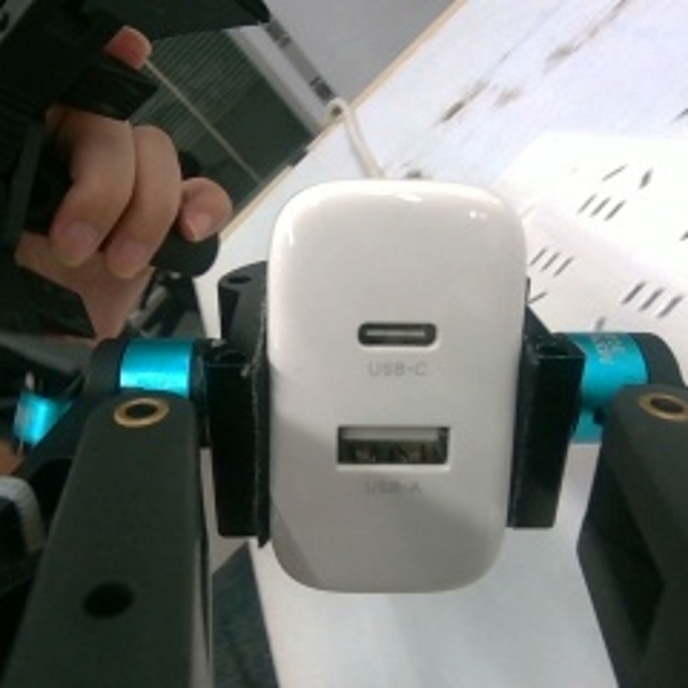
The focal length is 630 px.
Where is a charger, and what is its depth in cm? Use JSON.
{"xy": [397, 265], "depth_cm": 8.1}
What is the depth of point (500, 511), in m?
0.090
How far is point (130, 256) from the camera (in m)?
0.193
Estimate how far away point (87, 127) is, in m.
0.173
